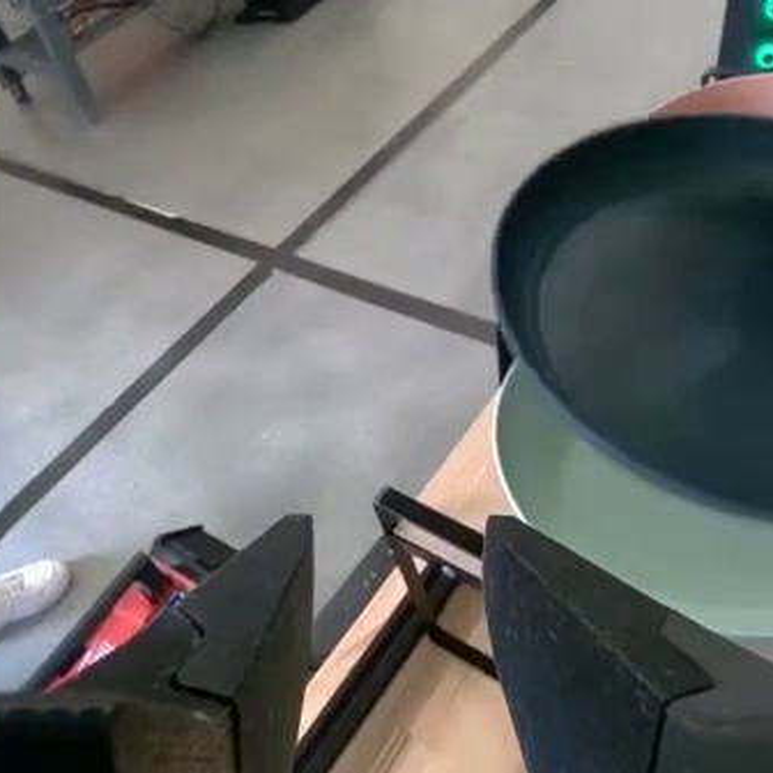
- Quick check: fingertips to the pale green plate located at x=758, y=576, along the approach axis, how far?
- About 0.181 metres
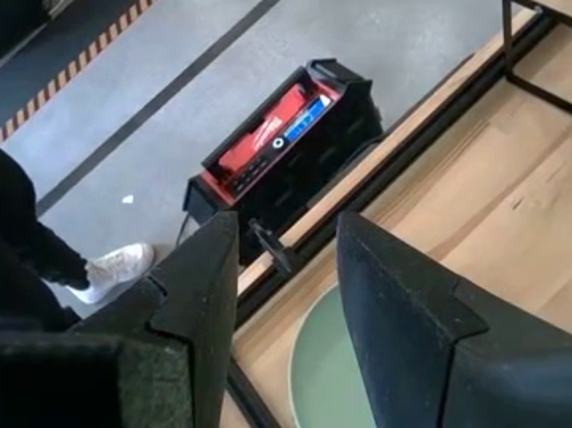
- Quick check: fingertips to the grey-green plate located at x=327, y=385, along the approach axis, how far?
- About 0.285 metres
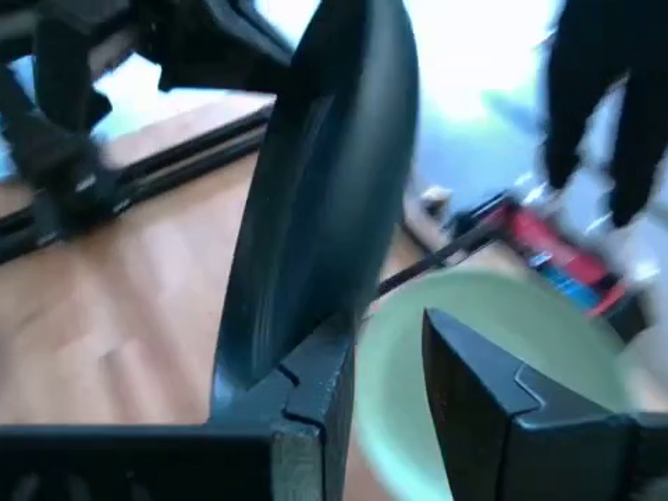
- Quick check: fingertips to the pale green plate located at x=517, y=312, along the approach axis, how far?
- About 0.223 metres
